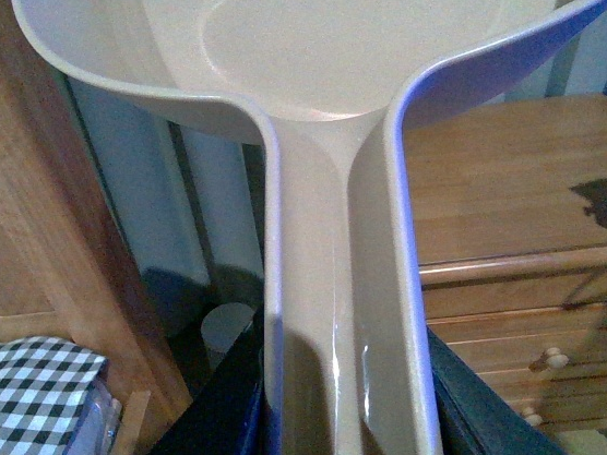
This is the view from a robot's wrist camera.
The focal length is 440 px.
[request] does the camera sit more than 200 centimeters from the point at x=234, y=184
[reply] No.
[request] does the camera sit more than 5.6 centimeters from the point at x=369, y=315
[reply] Yes.
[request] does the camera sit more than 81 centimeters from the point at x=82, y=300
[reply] No.
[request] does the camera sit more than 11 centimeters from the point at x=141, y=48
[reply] Yes.
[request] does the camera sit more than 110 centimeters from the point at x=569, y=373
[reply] No.
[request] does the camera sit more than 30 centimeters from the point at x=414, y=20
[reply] No.
